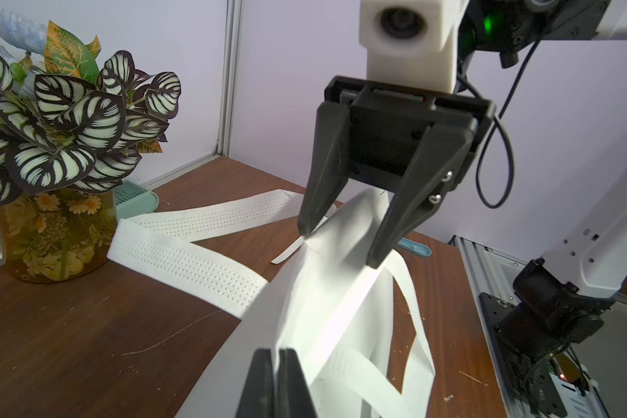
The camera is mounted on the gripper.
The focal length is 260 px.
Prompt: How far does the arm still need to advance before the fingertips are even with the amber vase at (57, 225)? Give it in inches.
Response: 8.7 inches

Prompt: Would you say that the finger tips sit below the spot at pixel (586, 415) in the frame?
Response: No

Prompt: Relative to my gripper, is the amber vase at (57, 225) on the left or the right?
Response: Left

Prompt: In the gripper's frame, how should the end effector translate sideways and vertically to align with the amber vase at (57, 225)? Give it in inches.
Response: 10.9 inches left; 3.0 inches down

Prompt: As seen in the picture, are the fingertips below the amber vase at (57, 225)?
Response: Yes

